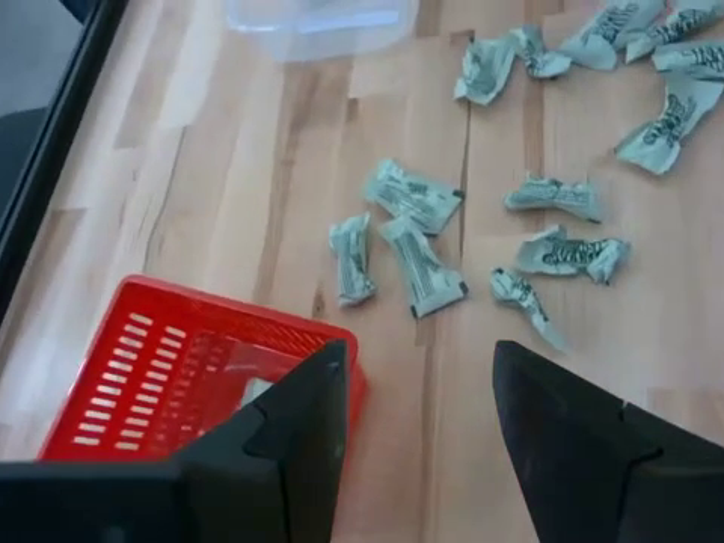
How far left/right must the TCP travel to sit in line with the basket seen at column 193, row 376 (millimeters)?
left by 123

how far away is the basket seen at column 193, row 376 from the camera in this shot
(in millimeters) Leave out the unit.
296

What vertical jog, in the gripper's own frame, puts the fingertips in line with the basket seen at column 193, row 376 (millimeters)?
down by 103

